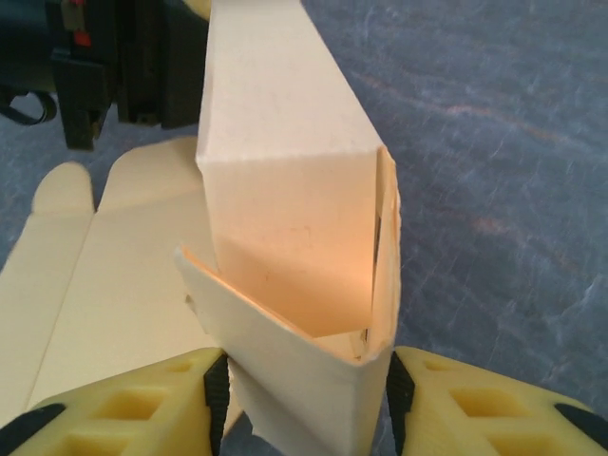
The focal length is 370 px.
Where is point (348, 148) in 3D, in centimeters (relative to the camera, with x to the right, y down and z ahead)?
(0.8, -1.5, 7.5)

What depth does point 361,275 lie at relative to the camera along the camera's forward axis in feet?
0.281

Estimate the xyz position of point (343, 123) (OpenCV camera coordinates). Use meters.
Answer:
(0.008, -0.022, 0.081)

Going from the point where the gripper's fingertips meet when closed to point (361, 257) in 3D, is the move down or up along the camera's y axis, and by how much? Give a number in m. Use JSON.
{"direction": "up", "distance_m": 0.028}

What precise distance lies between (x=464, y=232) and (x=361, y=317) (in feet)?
0.522

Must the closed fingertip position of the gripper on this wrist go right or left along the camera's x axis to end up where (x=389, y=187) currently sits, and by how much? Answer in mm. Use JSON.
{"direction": "right", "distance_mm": 17}

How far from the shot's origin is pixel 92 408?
0.063 meters

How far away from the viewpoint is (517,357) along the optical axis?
0.181 meters

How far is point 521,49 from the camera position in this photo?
0.335 m

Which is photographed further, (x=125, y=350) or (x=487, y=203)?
(x=487, y=203)

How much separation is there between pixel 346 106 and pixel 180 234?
0.170 metres

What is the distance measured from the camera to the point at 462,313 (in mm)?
196

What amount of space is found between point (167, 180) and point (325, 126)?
0.206m

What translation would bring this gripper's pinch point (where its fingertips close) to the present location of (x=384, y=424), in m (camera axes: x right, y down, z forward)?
(0.034, 0.055, 0.074)

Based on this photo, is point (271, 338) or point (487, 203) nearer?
point (271, 338)

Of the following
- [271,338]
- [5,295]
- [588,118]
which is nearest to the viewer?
[271,338]

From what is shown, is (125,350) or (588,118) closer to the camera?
(125,350)

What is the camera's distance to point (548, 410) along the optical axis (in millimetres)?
61

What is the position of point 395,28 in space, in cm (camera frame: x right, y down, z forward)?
(8.8, -19.7, 37.0)

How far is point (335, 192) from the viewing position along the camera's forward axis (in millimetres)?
78

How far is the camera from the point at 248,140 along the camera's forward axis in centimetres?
7.7

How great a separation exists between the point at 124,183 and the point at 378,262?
0.230 m

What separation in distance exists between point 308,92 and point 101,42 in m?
0.097

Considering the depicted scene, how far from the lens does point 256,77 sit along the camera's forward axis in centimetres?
9.6

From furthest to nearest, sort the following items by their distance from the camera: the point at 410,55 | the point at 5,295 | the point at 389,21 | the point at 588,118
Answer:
the point at 389,21
the point at 410,55
the point at 588,118
the point at 5,295

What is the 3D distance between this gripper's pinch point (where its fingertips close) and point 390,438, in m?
0.100

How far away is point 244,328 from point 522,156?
25.3 cm
